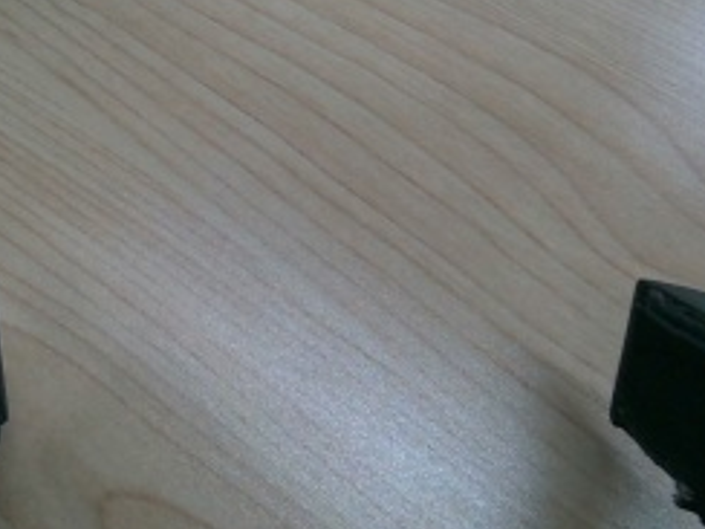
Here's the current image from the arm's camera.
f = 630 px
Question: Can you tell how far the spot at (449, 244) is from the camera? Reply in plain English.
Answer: From the viewpoint of this photo, the spot at (449, 244) is 0.125 metres away.

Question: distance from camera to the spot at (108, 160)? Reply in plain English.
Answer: The spot at (108, 160) lies at roughly 0.126 metres from the camera.

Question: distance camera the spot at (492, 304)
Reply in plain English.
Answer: From the viewpoint of this photo, the spot at (492, 304) is 0.120 metres away.

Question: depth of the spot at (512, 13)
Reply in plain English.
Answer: In this image, the depth of the spot at (512, 13) is roughly 0.158 metres.

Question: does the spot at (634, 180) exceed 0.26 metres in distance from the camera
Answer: no

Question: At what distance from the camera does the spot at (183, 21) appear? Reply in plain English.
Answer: The spot at (183, 21) is at a depth of 0.147 metres.

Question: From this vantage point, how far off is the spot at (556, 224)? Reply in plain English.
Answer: The z-distance from the camera to the spot at (556, 224) is 0.130 metres.

